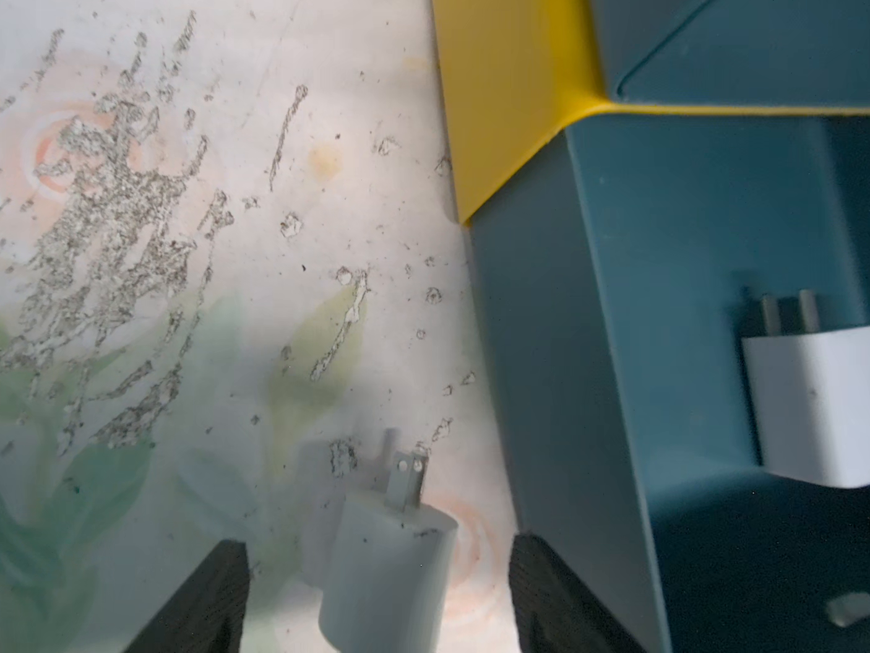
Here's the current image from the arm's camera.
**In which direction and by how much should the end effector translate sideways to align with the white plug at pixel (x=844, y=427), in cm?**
Right: 15.9 cm

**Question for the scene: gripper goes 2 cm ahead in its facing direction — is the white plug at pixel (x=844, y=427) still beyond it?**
Yes

